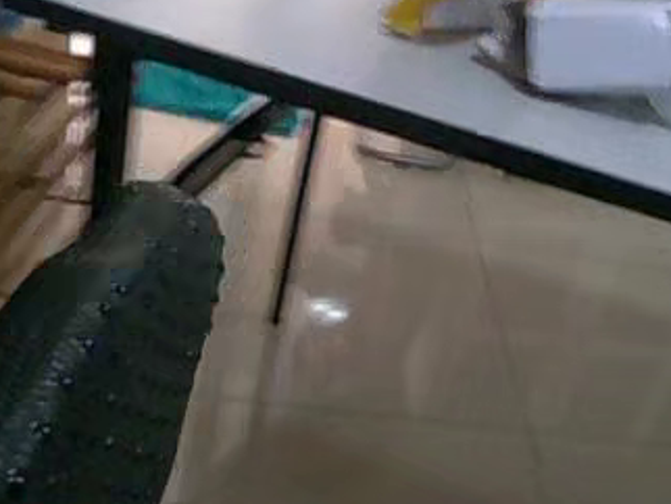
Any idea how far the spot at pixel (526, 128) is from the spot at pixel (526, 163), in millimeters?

29 mm

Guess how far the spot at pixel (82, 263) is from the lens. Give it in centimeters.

7.6 cm

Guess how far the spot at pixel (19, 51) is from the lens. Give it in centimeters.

96.9 cm

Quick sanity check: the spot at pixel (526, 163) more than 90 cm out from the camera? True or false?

false

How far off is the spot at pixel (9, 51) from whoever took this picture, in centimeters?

96.6 cm

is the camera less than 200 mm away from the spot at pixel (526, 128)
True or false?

false

